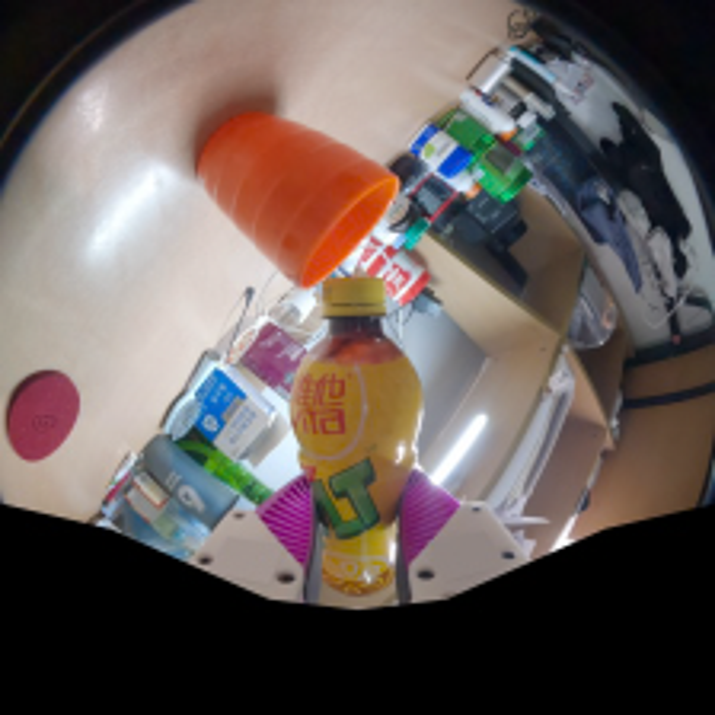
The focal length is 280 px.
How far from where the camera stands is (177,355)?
27.0 centimetres

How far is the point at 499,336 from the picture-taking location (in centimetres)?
61.6

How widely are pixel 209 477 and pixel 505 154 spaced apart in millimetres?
728

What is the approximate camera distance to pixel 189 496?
1.098 ft

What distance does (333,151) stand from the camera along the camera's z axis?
9.7 centimetres

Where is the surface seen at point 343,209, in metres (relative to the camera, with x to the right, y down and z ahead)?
(-0.006, -0.057, 0.097)

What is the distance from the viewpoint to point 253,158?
97mm

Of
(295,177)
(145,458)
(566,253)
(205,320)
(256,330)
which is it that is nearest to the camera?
(295,177)

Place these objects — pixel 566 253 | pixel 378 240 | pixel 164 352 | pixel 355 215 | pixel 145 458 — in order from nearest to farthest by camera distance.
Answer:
pixel 355 215
pixel 164 352
pixel 145 458
pixel 378 240
pixel 566 253

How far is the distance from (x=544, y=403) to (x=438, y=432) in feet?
1.252

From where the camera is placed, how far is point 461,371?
0.801m

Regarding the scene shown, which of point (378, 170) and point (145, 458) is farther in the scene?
point (145, 458)

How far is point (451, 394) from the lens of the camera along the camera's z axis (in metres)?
0.784

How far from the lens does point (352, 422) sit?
0.323ft

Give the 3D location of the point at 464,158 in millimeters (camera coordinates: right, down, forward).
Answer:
(158, -297, 315)

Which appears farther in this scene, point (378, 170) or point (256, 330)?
point (256, 330)

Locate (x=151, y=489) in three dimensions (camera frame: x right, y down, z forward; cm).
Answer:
(-34.3, 22.2, 31.8)

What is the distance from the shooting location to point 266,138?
0.095 m

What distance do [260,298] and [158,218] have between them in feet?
0.899

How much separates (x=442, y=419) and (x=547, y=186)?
73.0 centimetres

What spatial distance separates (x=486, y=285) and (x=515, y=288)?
420 millimetres

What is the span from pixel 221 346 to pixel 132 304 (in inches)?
9.53

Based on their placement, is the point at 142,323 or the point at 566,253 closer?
the point at 142,323
